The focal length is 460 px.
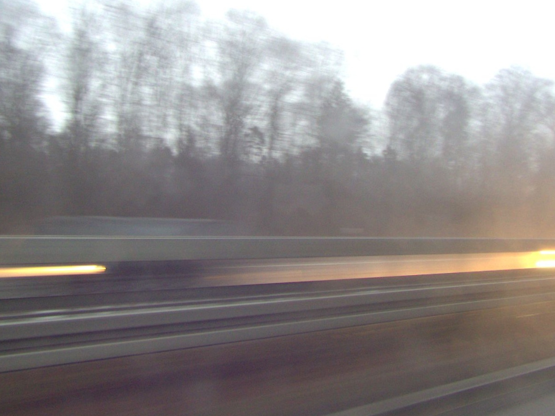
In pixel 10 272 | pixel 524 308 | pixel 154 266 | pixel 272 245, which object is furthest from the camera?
pixel 524 308

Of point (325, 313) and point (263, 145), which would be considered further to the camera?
point (263, 145)

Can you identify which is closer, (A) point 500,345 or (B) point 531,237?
(A) point 500,345

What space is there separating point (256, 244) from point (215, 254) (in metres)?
0.43

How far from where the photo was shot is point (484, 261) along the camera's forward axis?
22.3 feet

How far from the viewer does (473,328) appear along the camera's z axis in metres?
6.19

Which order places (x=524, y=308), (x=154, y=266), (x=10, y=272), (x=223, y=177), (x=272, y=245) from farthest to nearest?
1. (x=223, y=177)
2. (x=524, y=308)
3. (x=272, y=245)
4. (x=154, y=266)
5. (x=10, y=272)

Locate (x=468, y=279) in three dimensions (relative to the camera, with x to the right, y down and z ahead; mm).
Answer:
(2341, 857, 5970)

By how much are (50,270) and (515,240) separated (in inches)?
243

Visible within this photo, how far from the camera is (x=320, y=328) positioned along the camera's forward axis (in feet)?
14.2

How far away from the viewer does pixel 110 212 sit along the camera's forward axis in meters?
3.45

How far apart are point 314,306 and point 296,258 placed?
461 mm

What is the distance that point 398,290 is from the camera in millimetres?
4950

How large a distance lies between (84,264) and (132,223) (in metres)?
0.48

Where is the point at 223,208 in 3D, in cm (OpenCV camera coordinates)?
(-592, 4, 4862)

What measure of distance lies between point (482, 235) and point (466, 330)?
1212mm

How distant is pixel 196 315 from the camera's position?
11.3ft

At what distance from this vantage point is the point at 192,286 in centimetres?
420

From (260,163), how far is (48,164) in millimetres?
24554

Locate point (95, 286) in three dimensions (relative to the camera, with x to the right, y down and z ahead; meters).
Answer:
(-1.46, 0.61, 3.50)

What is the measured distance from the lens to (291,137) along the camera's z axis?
44.7m

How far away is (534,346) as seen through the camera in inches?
215

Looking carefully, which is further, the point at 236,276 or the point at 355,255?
the point at 355,255
